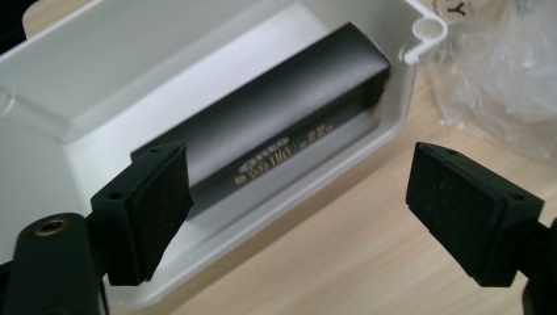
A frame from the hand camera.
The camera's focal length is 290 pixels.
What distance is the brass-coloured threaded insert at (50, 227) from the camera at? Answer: Maybe 6.7 cm.
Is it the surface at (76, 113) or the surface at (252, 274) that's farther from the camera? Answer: Looks like the surface at (76, 113).
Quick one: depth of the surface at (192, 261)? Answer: The surface at (192, 261) sits about 19.9 cm away.
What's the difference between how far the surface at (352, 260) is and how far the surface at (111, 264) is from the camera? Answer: The surface at (352, 260) is 13.3 cm farther back.
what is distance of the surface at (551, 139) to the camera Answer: About 21.3 cm from the camera.
